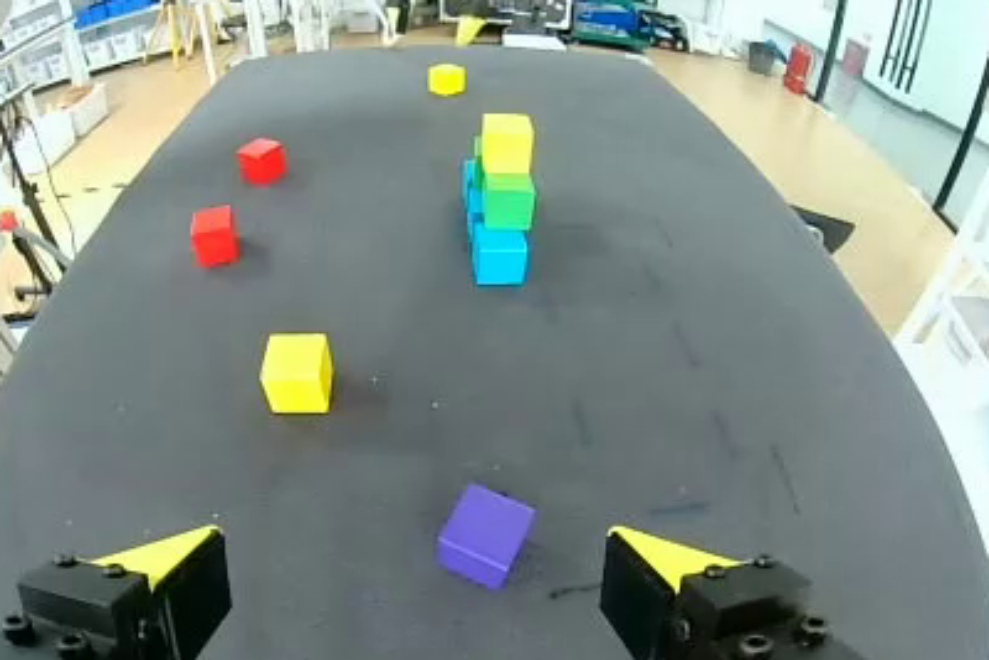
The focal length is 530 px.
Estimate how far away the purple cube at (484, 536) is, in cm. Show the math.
Actual size ~ 3.1 cm
Endpoints: (447, 517), (518, 553)
Size in pixels = sqrt((518 - 447)**2 + (553 - 517)**2) = 80 px
Depth = focal length * actual size / size in pixels = 530 * 3.1 / 80 = 20.5 cm
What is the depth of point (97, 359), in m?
0.297
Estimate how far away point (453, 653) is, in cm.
18.6
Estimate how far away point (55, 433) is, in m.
0.256
